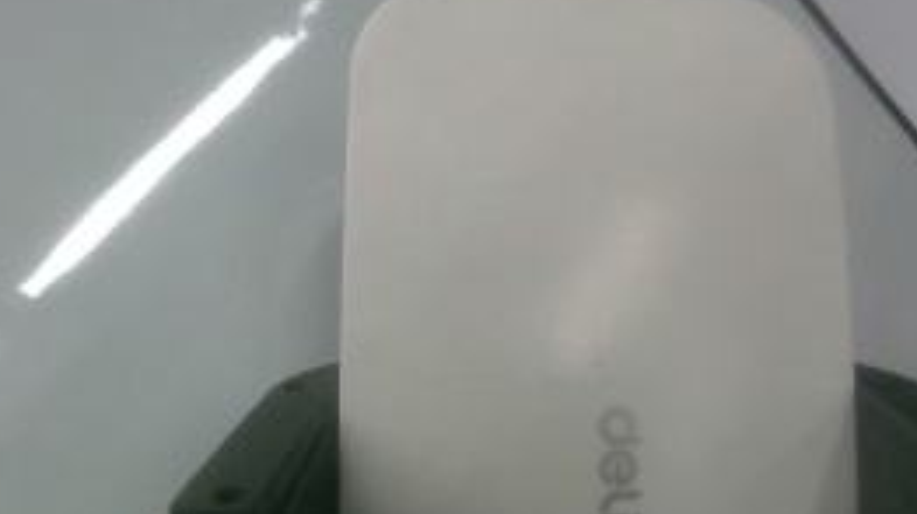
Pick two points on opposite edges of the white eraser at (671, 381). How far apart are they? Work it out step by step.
Real size ≈ 5.9 cm
Endpoints: (344, 381), (852, 381)
Size in pixels = 852 - 344 = 508 px
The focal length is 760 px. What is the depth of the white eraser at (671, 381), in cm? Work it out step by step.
Distance from the camera = focal length · real size / size in pixels = 760 · 5.9 / 508 = 8.8 cm
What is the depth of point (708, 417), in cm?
8.7
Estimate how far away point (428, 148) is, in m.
0.088
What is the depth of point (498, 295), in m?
0.086
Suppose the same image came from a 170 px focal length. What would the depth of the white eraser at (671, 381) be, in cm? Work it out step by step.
Distance from the camera = focal length · real size / size in pixels = 170 · 5.9 / 508 = 2.0 cm
